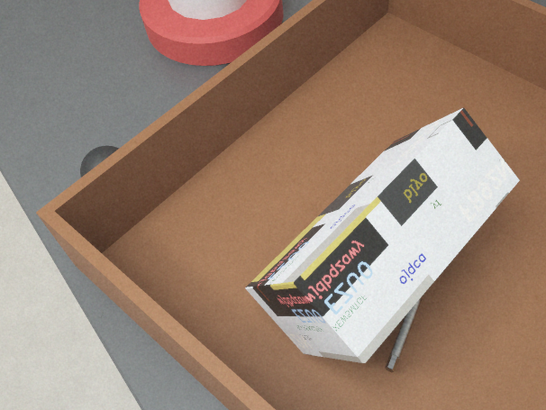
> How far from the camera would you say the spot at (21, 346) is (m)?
1.367
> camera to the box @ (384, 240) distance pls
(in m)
0.358
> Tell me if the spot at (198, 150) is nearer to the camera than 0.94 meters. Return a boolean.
True
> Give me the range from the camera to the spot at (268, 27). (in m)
0.600
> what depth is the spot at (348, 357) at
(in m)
0.353
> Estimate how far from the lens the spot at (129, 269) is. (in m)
0.480
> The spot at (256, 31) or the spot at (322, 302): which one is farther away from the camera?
spot at (256, 31)
